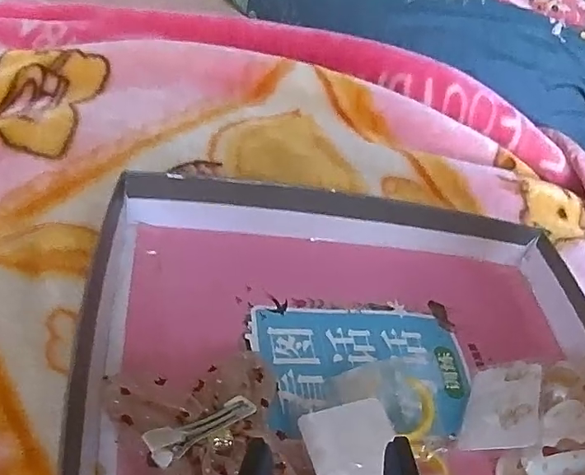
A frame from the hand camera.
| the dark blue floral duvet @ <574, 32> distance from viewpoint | 20 inches |
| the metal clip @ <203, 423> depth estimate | 7 inches |
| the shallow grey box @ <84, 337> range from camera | 8 inches |
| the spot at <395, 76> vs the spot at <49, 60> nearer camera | The spot at <49, 60> |
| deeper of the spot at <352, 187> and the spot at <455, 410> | The spot at <352, 187> |
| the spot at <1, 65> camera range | 16 inches |
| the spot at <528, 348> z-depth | 12 inches |
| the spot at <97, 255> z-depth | 9 inches |
